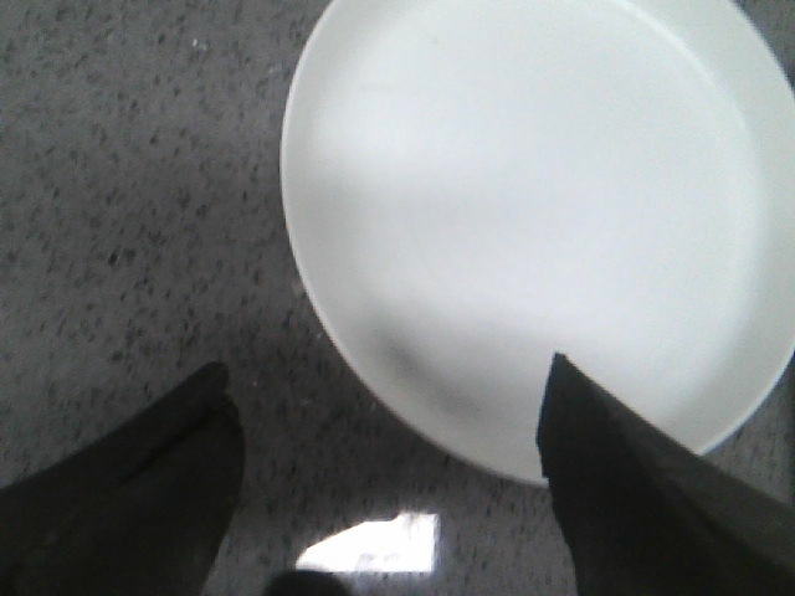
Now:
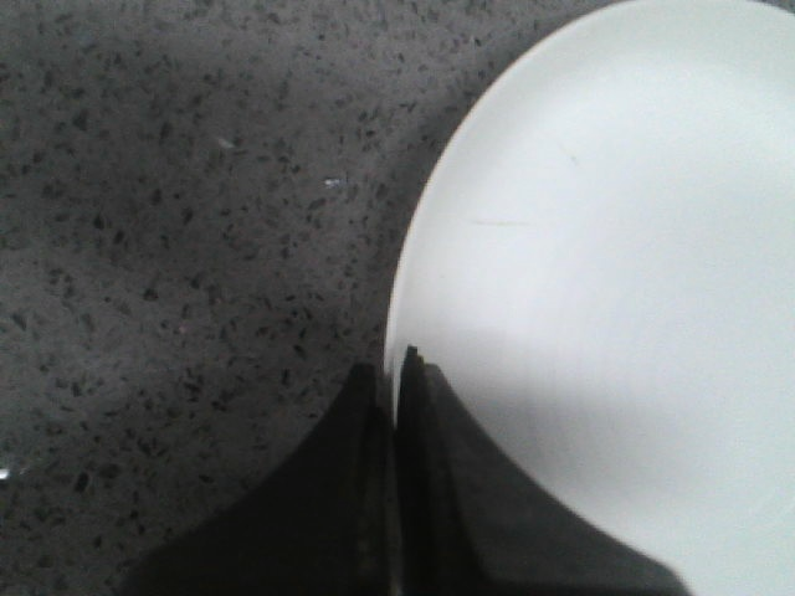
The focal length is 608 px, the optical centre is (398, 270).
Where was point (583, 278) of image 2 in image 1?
[465, 134]
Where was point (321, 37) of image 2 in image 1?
out of view
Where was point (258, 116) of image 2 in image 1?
[220, 26]
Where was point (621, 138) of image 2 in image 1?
[491, 34]
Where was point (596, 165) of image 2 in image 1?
[473, 54]
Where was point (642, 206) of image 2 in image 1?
[512, 83]
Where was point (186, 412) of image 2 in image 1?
[177, 215]
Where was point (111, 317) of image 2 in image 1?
[125, 154]
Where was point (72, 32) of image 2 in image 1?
out of view
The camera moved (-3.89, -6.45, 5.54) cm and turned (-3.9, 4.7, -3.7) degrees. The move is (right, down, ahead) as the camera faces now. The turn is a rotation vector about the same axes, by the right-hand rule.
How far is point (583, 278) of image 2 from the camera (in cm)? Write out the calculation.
Match in image 1: (465, 134)
Lens distortion: small
Without the rotation = (465, 134) rotated by (3.9, -4.7, 3.7) degrees = (426, 94)
Parallax in y = 94 - 278 = -184 px
Pixels from centre = 94 - 270 = -176 px
Depth = (focal length * move down - pixels from centre * move ahead) / parallax = (608 * (-6.45) - (-176) * 5.54) / (-184) = (-3921.6 - (-975.04)) / (-184) = -2946.56 / (-184) = 16.0 cm
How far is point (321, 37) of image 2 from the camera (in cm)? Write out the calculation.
Match in image 1: out of view, so can't triangulate
Depth: about 14.6 cm
